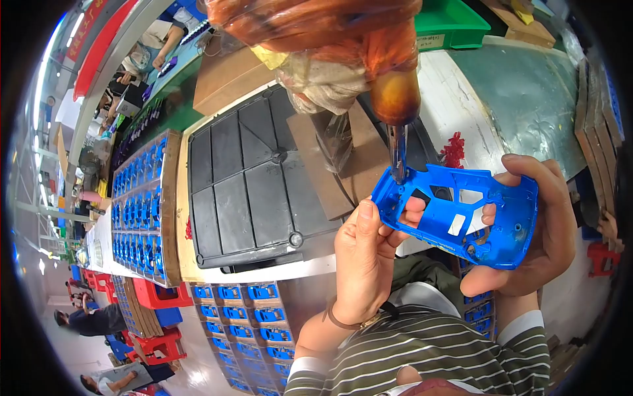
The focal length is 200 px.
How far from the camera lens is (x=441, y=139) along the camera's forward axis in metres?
0.303

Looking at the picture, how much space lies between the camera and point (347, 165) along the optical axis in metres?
0.235

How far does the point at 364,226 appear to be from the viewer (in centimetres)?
15.3

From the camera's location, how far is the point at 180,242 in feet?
1.456

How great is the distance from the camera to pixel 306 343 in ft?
0.918

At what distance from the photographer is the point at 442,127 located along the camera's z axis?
30.5 cm

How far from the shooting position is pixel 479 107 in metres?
0.287

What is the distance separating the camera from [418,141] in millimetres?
236
